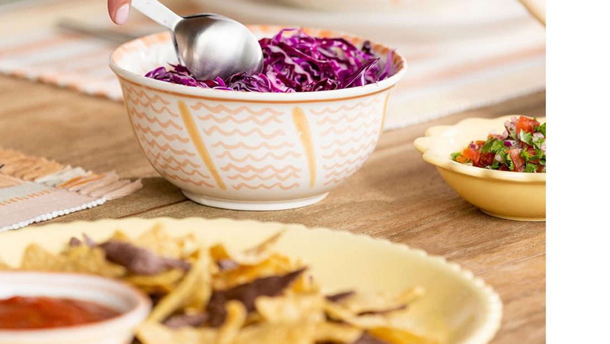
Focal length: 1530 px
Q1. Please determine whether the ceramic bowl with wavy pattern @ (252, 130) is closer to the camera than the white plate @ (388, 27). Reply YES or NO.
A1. YES

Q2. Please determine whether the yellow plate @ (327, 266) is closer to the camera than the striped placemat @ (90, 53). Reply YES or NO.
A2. YES

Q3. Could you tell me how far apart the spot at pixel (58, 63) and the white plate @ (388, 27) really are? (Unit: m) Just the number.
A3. 0.238

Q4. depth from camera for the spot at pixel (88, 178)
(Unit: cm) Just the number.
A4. 86.1

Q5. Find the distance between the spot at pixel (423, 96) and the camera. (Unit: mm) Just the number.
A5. 1021

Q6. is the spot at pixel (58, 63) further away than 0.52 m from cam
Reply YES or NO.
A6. YES

